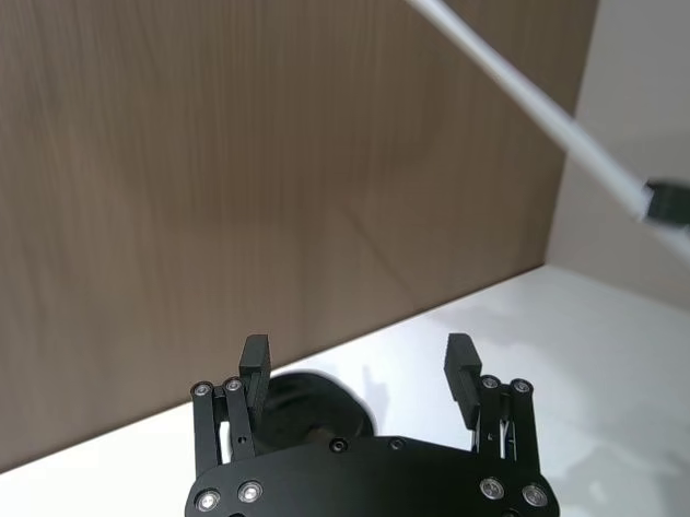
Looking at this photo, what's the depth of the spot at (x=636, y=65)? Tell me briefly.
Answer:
The distance from the camera to the spot at (x=636, y=65) is 0.615 metres.
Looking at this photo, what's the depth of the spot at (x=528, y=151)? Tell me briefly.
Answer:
The distance from the camera to the spot at (x=528, y=151) is 0.646 metres.
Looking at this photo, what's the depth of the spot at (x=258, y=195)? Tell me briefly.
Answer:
The distance from the camera to the spot at (x=258, y=195) is 0.395 metres.
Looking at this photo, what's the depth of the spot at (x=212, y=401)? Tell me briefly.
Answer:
The distance from the camera to the spot at (x=212, y=401) is 0.138 metres.
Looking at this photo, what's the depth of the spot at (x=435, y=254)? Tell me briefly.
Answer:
The distance from the camera to the spot at (x=435, y=254) is 0.588 metres.
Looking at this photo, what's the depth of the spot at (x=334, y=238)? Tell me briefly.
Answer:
The distance from the camera to the spot at (x=334, y=238) is 0.468 metres.
